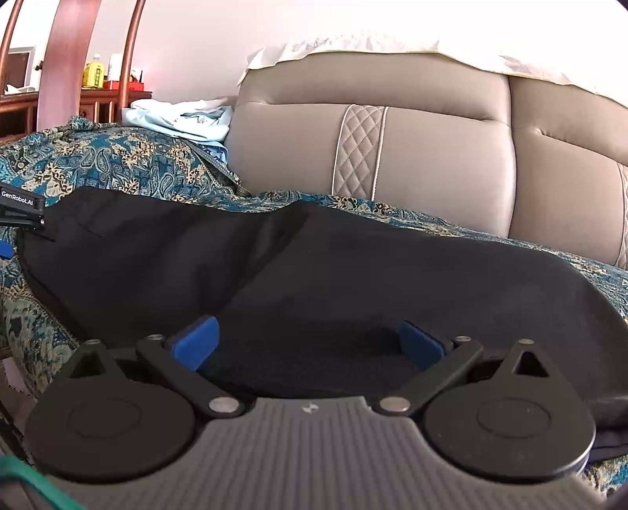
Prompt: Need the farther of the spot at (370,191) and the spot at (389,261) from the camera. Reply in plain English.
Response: It would be the spot at (370,191).

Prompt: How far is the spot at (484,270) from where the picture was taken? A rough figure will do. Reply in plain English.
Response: The spot at (484,270) sits about 208 millimetres away.

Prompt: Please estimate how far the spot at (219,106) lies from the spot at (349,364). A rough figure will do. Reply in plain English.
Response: Straight line: 945 millimetres.

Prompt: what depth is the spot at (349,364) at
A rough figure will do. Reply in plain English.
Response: Its depth is about 139 millimetres.

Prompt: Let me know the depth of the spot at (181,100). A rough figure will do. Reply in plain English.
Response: The depth is 1095 millimetres.

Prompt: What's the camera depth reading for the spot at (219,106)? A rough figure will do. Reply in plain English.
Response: Maybe 844 millimetres.

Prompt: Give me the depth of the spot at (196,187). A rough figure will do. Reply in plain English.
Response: Somewhere near 569 millimetres.

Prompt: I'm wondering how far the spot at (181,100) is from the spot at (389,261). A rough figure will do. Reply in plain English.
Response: Looks like 1287 millimetres.

